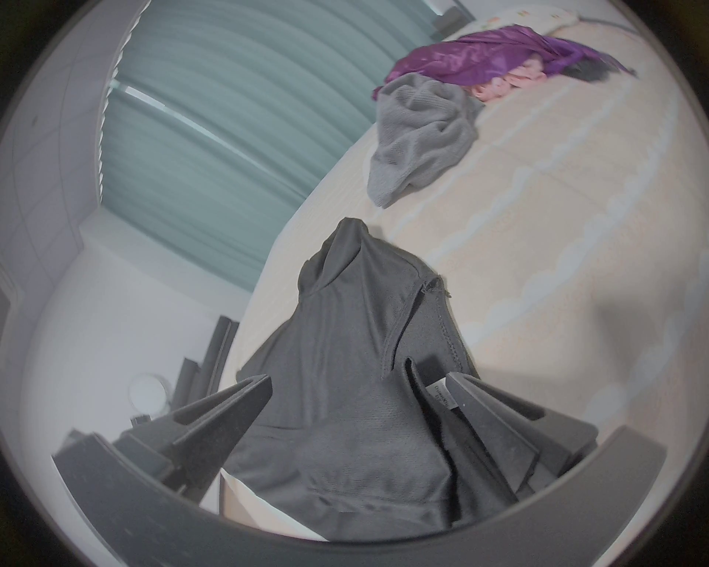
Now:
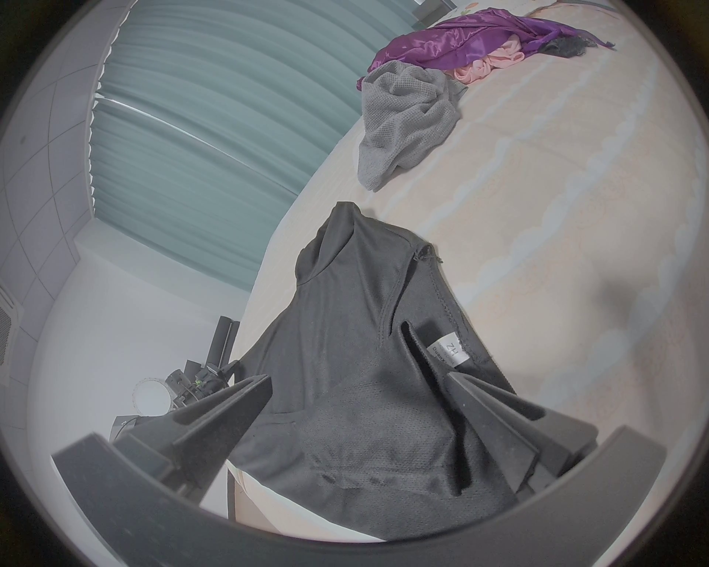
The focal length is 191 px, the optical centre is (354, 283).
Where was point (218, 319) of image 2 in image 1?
[217, 318]
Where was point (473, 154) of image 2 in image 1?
[489, 180]
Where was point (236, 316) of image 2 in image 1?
[235, 316]
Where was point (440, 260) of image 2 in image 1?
[448, 295]
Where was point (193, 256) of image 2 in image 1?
[197, 253]
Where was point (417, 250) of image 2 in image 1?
[425, 282]
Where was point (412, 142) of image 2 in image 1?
[426, 162]
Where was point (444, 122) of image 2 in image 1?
[460, 142]
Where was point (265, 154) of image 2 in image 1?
[275, 156]
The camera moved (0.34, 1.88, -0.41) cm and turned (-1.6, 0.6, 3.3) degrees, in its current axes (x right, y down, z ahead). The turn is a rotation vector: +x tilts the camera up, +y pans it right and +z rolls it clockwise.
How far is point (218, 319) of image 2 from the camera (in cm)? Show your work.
Match in image 1: (217, 318)
Lens distortion: too large to triangulate
Estimated depth ~ 206.6 cm
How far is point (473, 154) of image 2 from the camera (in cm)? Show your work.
Match in image 1: (489, 180)
Lens distortion: too large to triangulate
Estimated depth ~ 15.0 cm
